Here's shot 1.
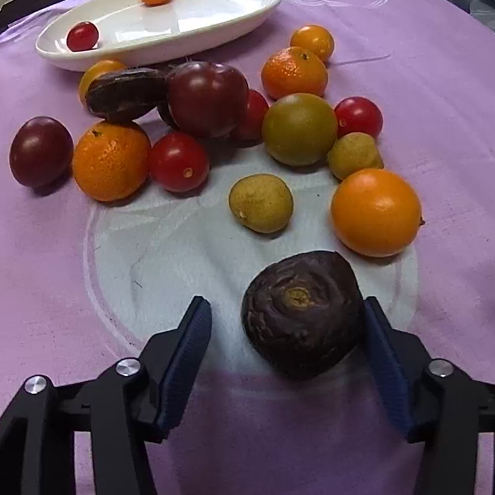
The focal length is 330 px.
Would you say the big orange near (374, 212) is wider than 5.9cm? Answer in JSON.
{"result": false}
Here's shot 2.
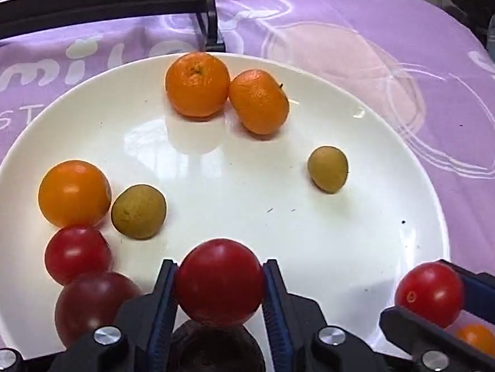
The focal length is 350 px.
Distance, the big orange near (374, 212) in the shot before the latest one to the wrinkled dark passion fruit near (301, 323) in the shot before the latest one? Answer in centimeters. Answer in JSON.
{"result_cm": 5.2}
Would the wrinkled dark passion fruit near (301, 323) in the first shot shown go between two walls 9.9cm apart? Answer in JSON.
{"result": true}
